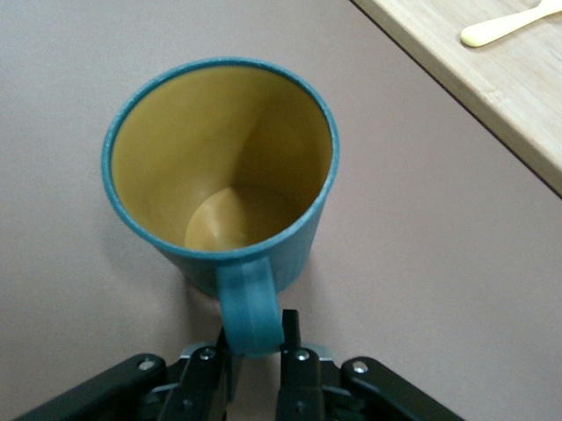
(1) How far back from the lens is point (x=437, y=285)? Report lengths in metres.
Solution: 0.206 metres, roughly.
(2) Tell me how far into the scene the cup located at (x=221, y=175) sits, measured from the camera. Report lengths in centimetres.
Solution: Looks like 20.1 centimetres.
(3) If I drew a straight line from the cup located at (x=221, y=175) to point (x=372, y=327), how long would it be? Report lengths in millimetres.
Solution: My estimate is 123 millimetres.
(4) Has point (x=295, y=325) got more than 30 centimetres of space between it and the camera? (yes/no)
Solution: no
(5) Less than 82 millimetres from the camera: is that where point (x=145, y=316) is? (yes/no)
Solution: no
